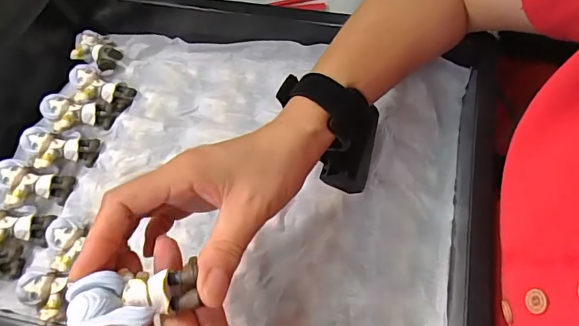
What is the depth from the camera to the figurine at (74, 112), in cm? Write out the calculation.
Edges: (39, 109), (113, 123)
Physical span across the view ≈ 7.2 cm
Apparent span = sqrt((113 - 39)^2 + (123 - 109)^2) = 75 px
Focal length ≈ 440 px
Depth = focal length * physical span / apparent span = 440 * 7.2 / 75 = 42.2 cm
